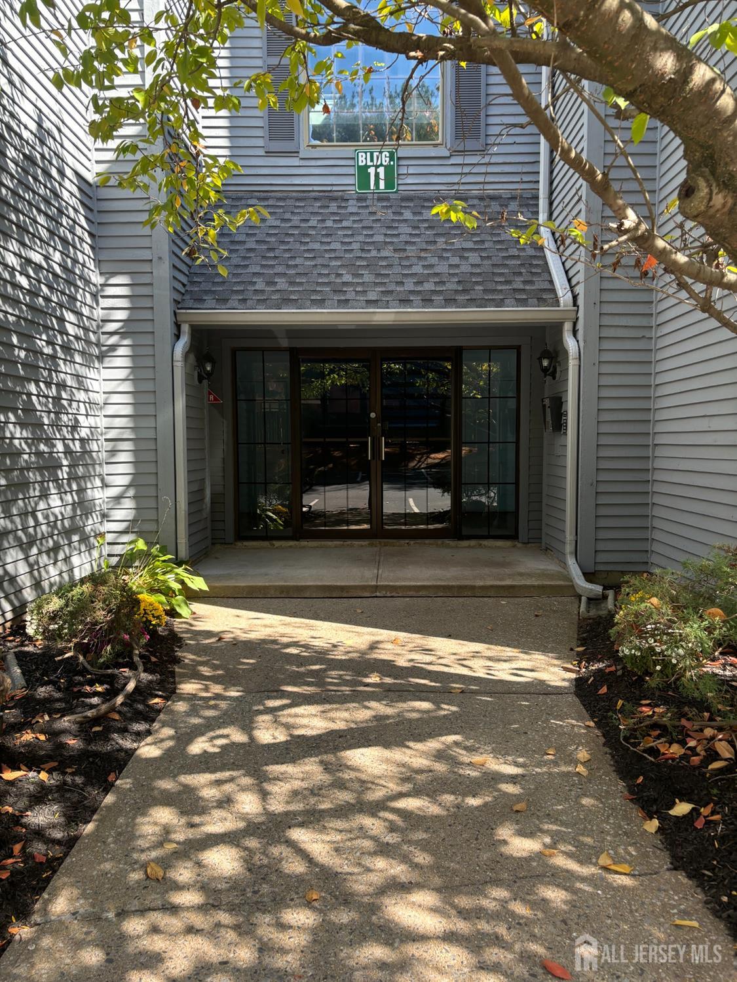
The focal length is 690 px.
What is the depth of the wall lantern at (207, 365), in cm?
707.0
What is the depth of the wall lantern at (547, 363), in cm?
689.5
